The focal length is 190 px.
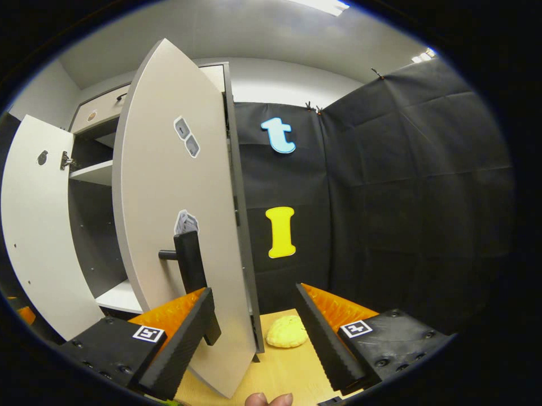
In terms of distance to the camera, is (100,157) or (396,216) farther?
(396,216)

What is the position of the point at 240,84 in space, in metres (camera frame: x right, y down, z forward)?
(-0.204, -1.080, 1.145)

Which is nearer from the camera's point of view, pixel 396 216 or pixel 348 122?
pixel 396 216

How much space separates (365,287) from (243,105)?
148.4 cm

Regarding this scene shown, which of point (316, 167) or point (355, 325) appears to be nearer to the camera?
point (355, 325)

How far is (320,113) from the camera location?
3.820 feet

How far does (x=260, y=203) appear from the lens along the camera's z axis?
3.274 feet

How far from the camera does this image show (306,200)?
3.554ft

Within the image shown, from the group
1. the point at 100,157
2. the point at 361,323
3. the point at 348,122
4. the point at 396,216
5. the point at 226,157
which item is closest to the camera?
the point at 361,323

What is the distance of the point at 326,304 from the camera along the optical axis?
0.336 ft

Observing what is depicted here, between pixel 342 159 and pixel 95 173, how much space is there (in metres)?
1.18

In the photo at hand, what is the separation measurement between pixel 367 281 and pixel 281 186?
2.650 feet

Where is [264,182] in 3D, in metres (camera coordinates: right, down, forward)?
(-0.035, -0.132, 1.016)

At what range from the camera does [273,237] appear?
1.01 metres

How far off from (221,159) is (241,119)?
0.87 m

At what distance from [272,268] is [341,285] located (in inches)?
19.25

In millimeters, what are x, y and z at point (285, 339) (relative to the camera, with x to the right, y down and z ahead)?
(75, 557, 483)

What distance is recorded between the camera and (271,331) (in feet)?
1.75

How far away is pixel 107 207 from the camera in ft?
1.56

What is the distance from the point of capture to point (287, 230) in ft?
3.39

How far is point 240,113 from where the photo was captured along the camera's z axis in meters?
1.01

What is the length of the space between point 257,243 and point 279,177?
0.44 m

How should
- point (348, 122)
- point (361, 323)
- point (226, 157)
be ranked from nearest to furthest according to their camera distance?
1. point (361, 323)
2. point (226, 157)
3. point (348, 122)
